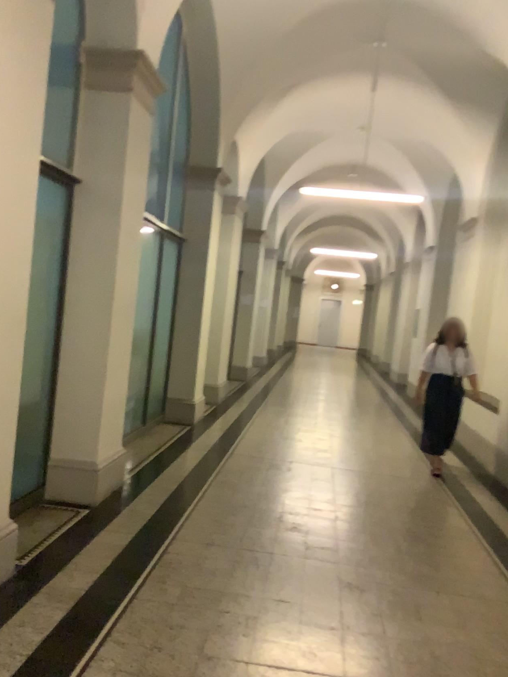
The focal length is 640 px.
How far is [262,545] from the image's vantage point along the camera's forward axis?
3914 millimetres

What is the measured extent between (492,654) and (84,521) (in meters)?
2.45

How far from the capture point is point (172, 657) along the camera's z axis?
258 cm

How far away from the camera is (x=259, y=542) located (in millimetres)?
3959

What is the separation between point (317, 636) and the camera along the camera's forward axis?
2.86 metres

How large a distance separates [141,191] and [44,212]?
781mm

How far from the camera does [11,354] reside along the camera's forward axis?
2.99 metres

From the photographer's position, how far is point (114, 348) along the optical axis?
14.7 feet

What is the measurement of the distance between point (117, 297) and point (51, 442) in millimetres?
1107

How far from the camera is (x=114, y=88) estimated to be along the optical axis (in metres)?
4.35

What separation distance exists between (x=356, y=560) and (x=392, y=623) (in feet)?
2.46

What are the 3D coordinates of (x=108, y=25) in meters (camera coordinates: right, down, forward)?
(-0.97, -2.08, 4.26)

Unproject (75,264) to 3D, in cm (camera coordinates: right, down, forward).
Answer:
(-122, -51, 436)

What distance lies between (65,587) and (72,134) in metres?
2.88

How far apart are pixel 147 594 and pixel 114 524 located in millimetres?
931

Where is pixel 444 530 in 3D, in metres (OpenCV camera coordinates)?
(1.33, 1.35, 4.46)

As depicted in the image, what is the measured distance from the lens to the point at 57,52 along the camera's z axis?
13.8ft

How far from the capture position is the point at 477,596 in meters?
3.44
